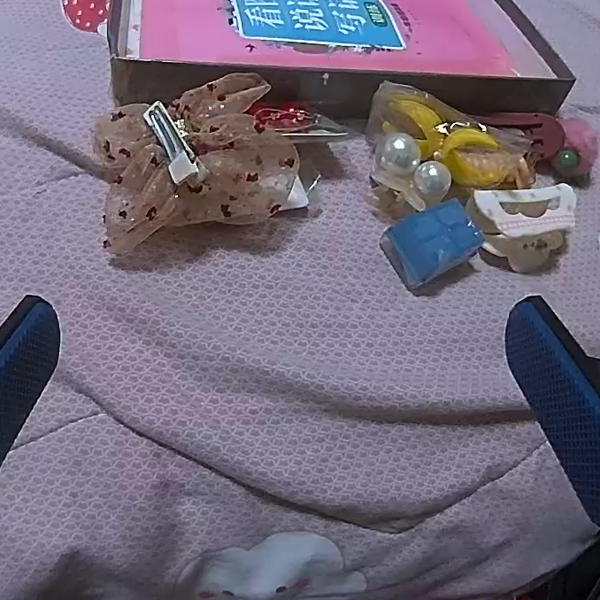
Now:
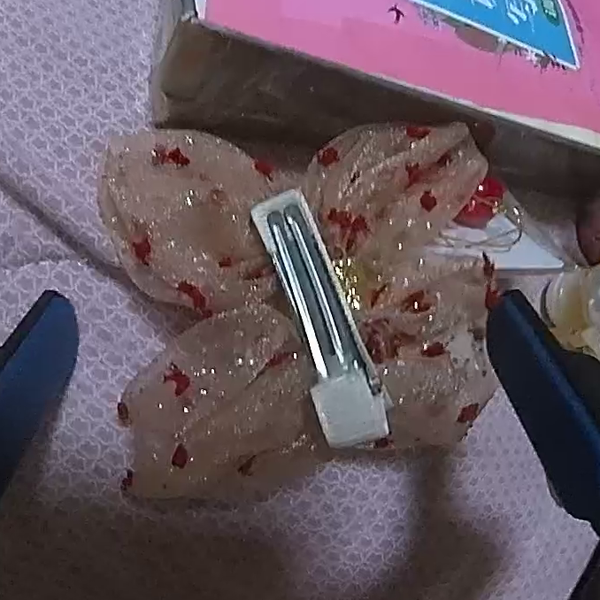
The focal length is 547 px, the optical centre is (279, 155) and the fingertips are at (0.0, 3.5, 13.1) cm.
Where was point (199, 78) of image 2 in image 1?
[126, 83]
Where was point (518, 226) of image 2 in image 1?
[346, 135]
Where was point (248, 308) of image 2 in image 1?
[145, 148]
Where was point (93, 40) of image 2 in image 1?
[84, 90]
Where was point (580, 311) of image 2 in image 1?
[380, 164]
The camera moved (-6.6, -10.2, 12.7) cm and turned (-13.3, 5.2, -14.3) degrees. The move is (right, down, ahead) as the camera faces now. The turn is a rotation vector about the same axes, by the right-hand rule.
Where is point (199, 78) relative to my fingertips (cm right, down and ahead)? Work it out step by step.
In image 1: (126, 83)
Lens distortion: small
Without the rotation = (126, 83) rotated by (13.3, -5.2, 14.3) degrees = (100, -103)
Parallax in y = -103 - 78 = -181 px
Pixels from centre = -103 - 155 = -258 px
Depth = (focal length * move down - pixels from centre * move ahead) / parallax = (547 * (-10.2) - (-258) * 12.7) / (-181) = (-5579.4 - (-3276.6)) / (-181) = -2302.8 / (-181) = 12.7 cm
Right of the camera = (x - centre x) * depth / focal length = (199 - 279) * 12.7 / 547 = -1.9 cm
Down from the camera = (y - centre y) * depth / focal length = (78 - 155) * 12.7 / 547 = -1.8 cm
Offset = (right, down, depth) - fingertips = (-1.9, -1.8, 12.7) - (0.0, 3.5, 13.1) = (-1.9, -5.3, -0.4) cm
Is that point where the fingertips would close? no
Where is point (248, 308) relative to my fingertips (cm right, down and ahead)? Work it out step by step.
In image 1: (145, 148)
Lens distortion: small
Without the rotation = (145, 148) rotated by (13.3, -5.2, 14.3) degrees = (108, -25)
Parallax in y = -25 - 308 = -333 px
Pixels from centre = -25 - 155 = -180 px
Depth = (focal length * move down - pixels from centre * move ahead) / parallax = (547 * (-10.2) - (-180) * 12.7) / (-333) = (-5579.4 - (-2286)) / (-333) = -3293.4 / (-333) = 9.9 cm
Right of the camera = (x - centre x) * depth / focal length = (248 - 279) * 9.9 / 547 = -0.6 cm
Down from the camera = (y - centre y) * depth / focal length = (308 - 155) * 9.9 / 547 = 2.8 cm
Offset = (right, down, depth) - fingertips = (-0.6, 2.8, 9.9) - (0.0, 3.5, 13.1) = (-0.6, -0.7, -3.2) cm
Is that point where the fingertips would close? maybe
